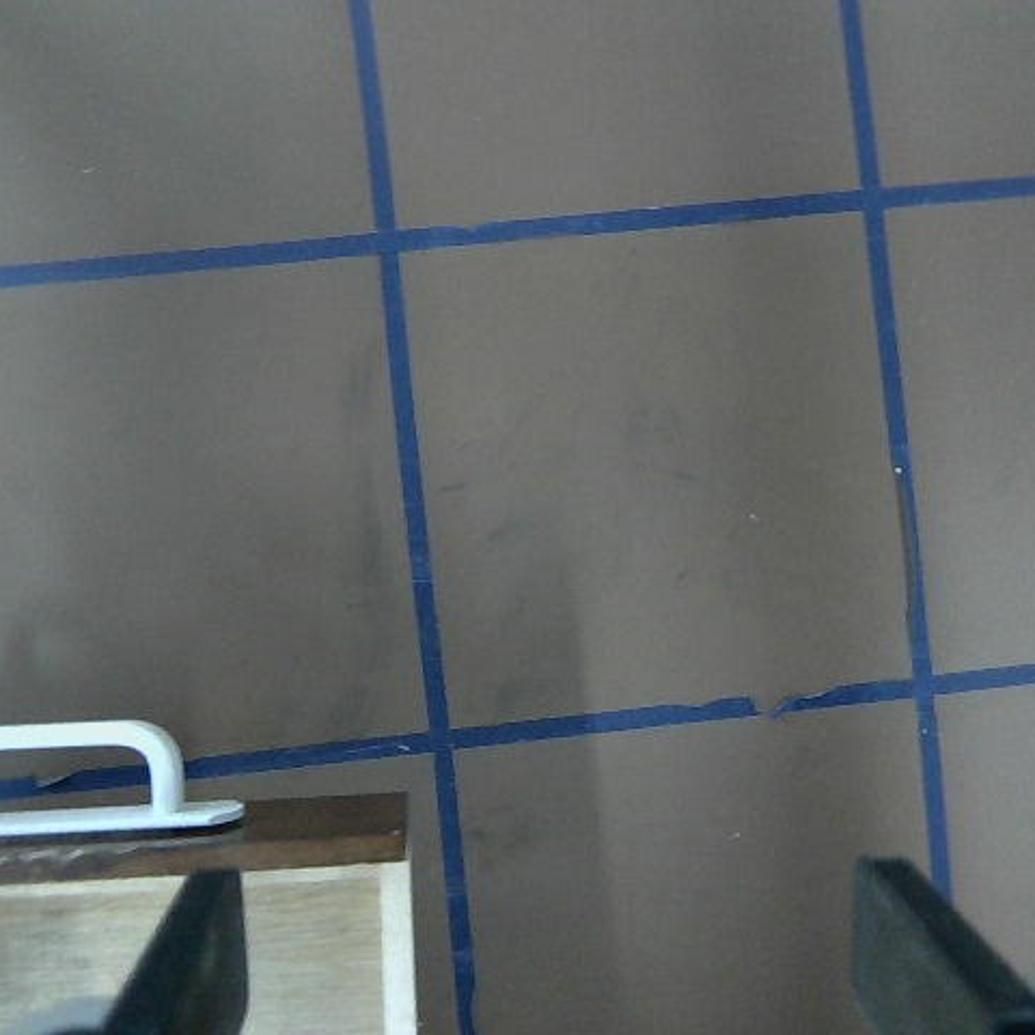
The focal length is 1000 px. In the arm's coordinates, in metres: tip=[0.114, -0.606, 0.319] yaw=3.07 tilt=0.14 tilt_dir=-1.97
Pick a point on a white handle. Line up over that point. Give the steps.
White handle: at (134, 734)
Where the gripper would land: (466, 669)
Gap right in the image ~ -0.116 m
Gap up in the image ~ -0.002 m
Image right, in the arm's axes = (cos(yaw), sin(yaw)) = (cos(3.07), sin(3.07)) = (-0.997, 0.072)
Image up, in the arm's axes = (-sin(yaw), cos(yaw)) = (-0.072, -0.997)
Move = gap right * image right + gap up * image up = -0.116 * (-0.997, 0.072) + (-0.002) * (-0.072, -0.997) = (0.116, -0.006) m
New position = tip + move = (0.114, -0.606) + (0.116, -0.006) = (0.230, -0.612) m
Length of the move = sqrt(0.116**2 + (-0.006)**2) = 0.116 m
Already lined up (within 0.02 m)? 0.116 >= 0.02, so no
